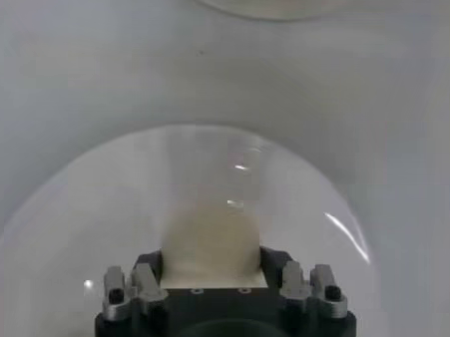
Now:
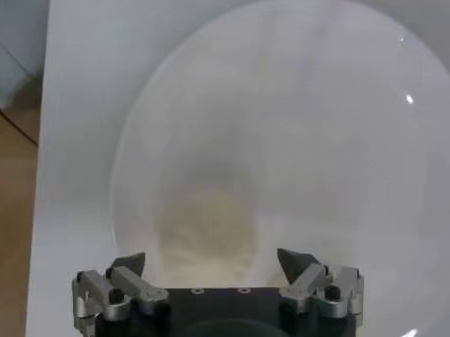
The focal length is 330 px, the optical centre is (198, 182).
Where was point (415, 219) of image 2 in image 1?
hidden
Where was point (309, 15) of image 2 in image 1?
[180, 141]
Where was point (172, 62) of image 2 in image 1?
[27, 209]
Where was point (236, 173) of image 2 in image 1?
hidden
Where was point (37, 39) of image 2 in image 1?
out of view
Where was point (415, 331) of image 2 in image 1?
out of view
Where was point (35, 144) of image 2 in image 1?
out of view
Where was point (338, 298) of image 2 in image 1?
on the gripper
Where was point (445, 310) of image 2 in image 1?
out of view
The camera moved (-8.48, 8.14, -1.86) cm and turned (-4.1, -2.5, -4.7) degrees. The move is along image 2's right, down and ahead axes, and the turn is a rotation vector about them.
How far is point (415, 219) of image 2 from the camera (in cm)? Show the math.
Match in image 1: hidden, so can't triangulate
Estimated depth ≈ 29.5 cm
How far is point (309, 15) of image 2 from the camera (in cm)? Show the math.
Match in image 1: (180, 141)
Lens distortion: small
Without the rotation = (180, 141) rotated by (4.1, 2.5, 4.7) degrees = (199, 116)
Disparity in x = 199 - 309 = -110 px
Pixels from centre = 199 - 198 = 1 px
Depth = (focal length × move right - pixels from centre × move ahead) / disparity = (330 × (-8.48) - 1 × (-1.86)) / (-110) = (-2798.4 - (-1.86)) / (-110) = -2796.54 / (-110) = 25.4 cm
